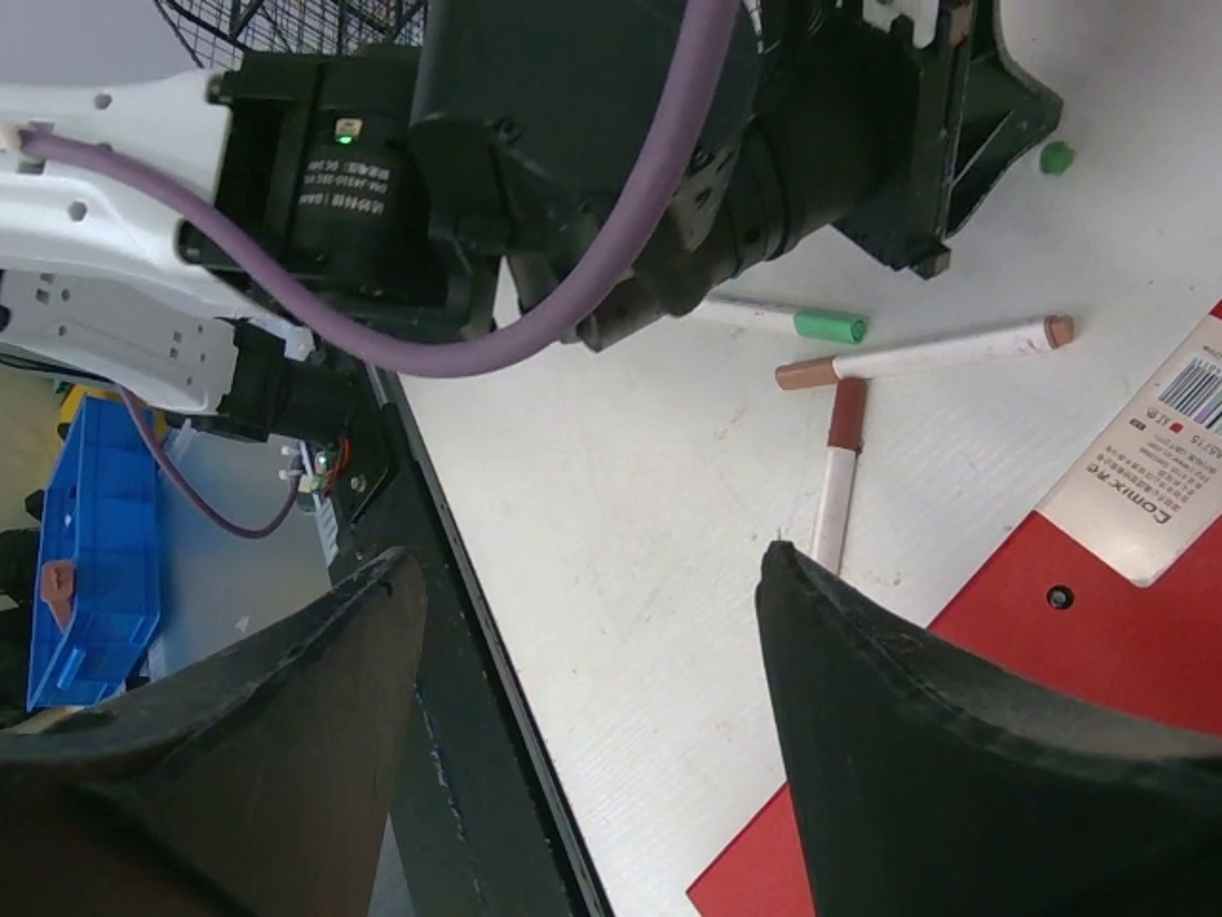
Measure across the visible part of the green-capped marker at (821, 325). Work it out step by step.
Real size ~ 3.4 cm
Endpoints: (792, 321), (866, 331)
Size in pixels = sqrt((866 - 792)**2 + (331 - 321)**2) = 75 px
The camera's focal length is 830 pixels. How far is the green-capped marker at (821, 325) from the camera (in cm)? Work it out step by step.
Depth = focal length * real size / size in pixels = 830 * 3.4 / 75 = 37.6 cm
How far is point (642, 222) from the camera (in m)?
0.16
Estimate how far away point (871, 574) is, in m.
0.34
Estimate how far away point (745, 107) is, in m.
0.17
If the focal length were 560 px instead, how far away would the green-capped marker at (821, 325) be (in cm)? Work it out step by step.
Depth = focal length * real size / size in pixels = 560 * 3.4 / 75 = 25.4 cm
